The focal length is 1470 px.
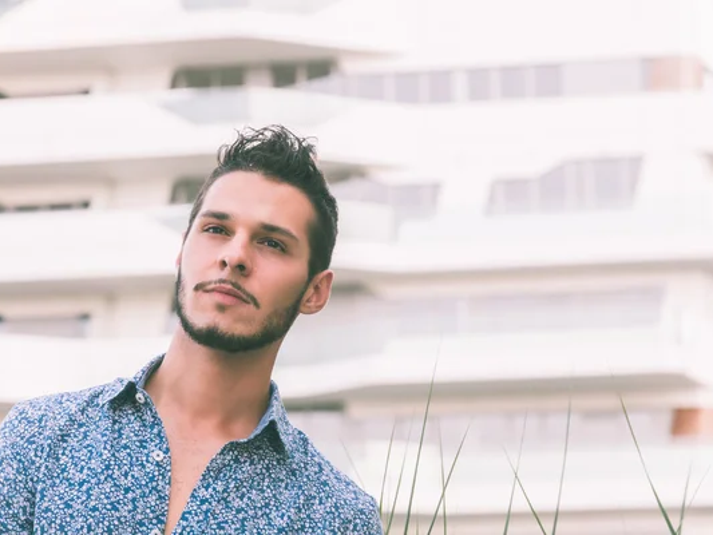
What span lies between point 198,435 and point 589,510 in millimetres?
18663

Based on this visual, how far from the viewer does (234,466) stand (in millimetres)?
2663

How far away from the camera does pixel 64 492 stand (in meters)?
2.50

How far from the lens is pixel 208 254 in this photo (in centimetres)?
276

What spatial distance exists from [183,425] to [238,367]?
15 cm

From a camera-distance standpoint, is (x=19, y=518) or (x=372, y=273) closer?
(x=19, y=518)

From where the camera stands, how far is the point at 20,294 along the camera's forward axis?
22.5 meters

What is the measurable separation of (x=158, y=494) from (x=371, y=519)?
46 cm

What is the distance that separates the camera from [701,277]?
869 inches

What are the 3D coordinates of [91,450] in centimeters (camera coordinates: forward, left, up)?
(258, 46, -32)

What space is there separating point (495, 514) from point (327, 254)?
738 inches

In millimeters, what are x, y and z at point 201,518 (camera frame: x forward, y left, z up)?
(2547, 268, -434)

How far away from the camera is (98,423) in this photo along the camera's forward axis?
104 inches

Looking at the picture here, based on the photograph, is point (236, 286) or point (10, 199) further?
point (10, 199)

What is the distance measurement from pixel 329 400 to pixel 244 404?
19.5 metres

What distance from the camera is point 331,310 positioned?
22592 millimetres

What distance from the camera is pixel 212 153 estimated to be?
70.7 feet

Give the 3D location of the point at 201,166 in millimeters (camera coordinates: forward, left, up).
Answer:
(22174, 2336, 1520)

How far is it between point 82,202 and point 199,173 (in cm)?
194

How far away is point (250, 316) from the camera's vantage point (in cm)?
272
